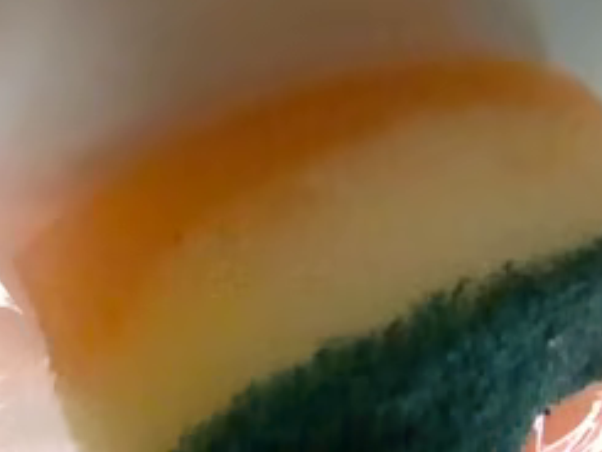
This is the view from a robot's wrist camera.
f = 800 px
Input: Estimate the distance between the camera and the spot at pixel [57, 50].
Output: The depth is 7.4 cm.
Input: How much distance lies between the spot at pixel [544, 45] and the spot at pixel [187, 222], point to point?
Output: Approximately 4.4 cm.
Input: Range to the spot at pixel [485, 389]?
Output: 8.0 cm from the camera.
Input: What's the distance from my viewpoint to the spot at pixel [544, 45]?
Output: Close to 8.7 cm.
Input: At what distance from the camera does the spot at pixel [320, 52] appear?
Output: Looks like 8.1 cm.
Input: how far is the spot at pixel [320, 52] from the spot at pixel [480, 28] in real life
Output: 1.8 cm
